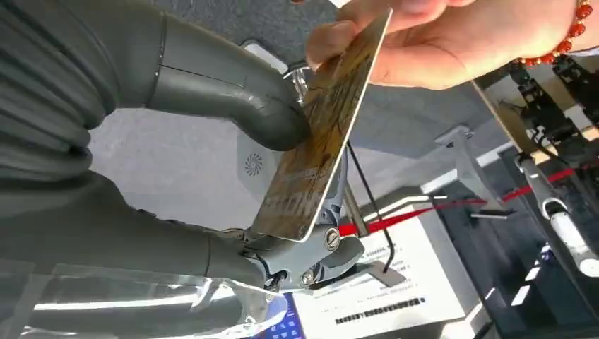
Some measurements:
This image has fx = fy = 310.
Which of these is closer to the viewer: point 162,212 or point 518,67? point 518,67
how far away is point 555,203 from point 422,273
Give it in feet. 13
Which lies at a shorter distance from the camera: point 422,273 or point 555,203? point 555,203
